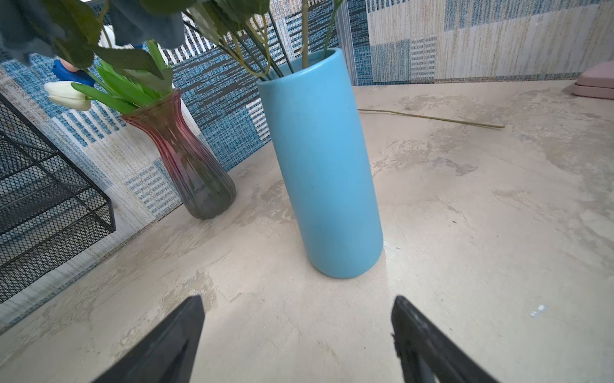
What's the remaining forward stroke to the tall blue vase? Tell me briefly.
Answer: Roughly 98 mm.
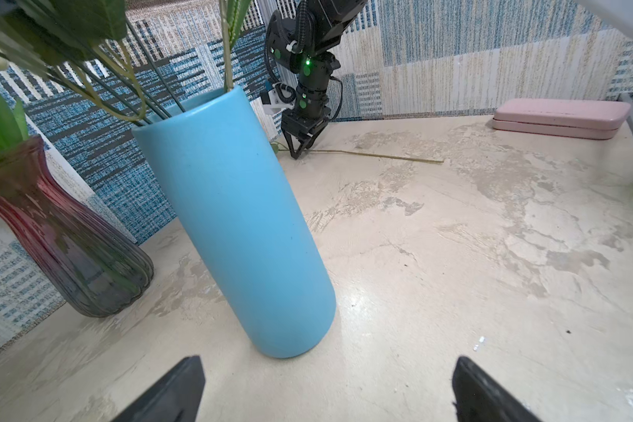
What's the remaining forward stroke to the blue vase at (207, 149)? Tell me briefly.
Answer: Roughly 89 mm.
